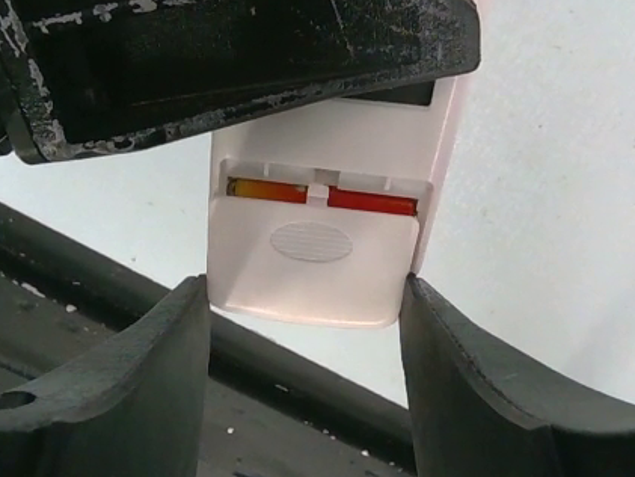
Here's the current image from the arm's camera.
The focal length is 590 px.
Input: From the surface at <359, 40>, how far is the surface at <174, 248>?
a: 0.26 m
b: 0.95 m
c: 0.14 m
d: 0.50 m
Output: a: 0.26 m
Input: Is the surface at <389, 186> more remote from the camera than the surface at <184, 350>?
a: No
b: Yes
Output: b: Yes
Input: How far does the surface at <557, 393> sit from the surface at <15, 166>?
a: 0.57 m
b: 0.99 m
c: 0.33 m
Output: c: 0.33 m
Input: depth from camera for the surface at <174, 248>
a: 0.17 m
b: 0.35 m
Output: b: 0.35 m
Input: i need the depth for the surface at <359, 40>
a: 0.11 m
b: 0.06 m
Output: a: 0.11 m
